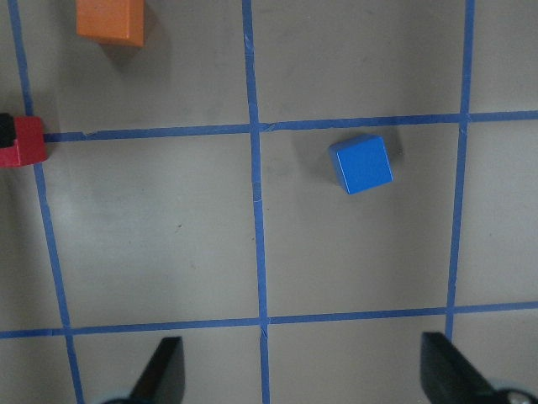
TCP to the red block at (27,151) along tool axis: 254 mm
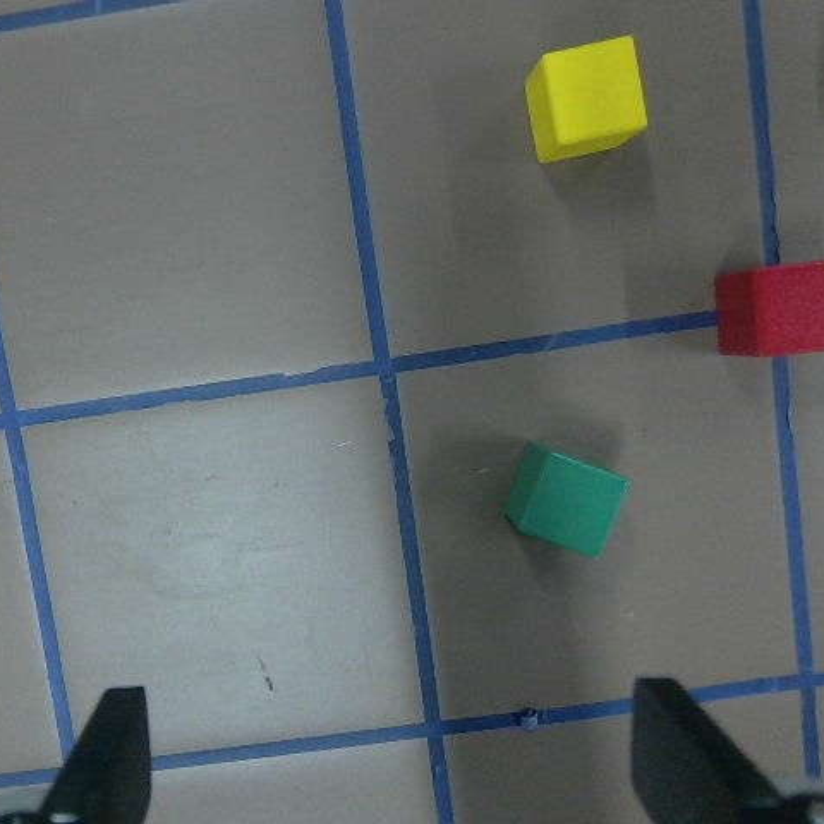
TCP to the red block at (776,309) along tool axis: 291 mm
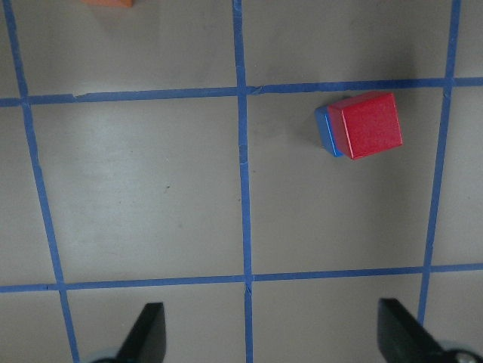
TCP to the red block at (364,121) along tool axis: 179 mm
